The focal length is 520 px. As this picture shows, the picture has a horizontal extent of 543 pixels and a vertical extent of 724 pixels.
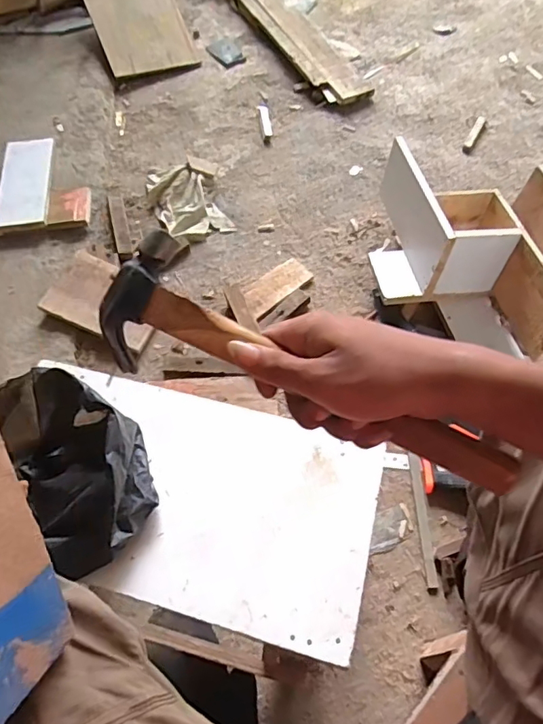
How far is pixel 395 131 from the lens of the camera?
127.5 centimetres

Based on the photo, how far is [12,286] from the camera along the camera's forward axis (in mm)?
1003

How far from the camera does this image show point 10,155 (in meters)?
1.171

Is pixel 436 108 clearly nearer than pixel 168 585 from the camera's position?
No

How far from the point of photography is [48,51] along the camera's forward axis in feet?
4.641

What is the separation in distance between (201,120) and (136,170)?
231mm

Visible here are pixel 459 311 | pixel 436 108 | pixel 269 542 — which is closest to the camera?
pixel 269 542

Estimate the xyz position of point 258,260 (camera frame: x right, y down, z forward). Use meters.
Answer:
(-0.026, -0.207, 1.071)

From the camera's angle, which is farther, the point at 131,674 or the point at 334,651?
the point at 334,651

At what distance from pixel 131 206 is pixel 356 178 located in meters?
0.510

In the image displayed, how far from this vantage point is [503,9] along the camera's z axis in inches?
61.28

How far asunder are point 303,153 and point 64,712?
117.3 cm

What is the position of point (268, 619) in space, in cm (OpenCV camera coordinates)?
(-0.3, 24.3, 49.5)

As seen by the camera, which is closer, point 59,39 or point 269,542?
point 269,542

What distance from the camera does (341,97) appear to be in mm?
1309

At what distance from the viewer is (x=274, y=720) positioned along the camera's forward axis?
2.193ft

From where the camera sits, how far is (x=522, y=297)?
0.882 meters

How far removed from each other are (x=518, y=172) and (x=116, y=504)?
1.126 metres

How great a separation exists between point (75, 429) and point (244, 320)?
44.4cm

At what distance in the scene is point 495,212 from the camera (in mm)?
925

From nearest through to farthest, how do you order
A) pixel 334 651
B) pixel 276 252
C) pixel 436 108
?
pixel 334 651, pixel 276 252, pixel 436 108

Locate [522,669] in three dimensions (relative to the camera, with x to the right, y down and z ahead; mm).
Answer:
(179, 219, 374)

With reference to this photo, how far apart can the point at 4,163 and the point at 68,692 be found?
114.7 cm
